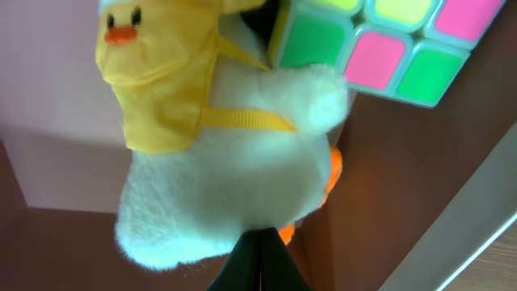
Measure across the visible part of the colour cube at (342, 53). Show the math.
Actual size ≈ 5.5 cm
Opposite edges: (270, 53), (469, 53)
Size in pixels = 469 - 270 = 199 px
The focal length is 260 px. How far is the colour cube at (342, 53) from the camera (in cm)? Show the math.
Distance = focal length × actual size / size in pixels = 260 × 5.5 / 199 = 7.2 cm
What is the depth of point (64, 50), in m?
0.123
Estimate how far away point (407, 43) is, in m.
0.070
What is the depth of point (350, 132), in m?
0.130
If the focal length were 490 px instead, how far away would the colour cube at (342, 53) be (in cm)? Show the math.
Distance = focal length × actual size / size in pixels = 490 × 5.5 / 199 = 13.5 cm
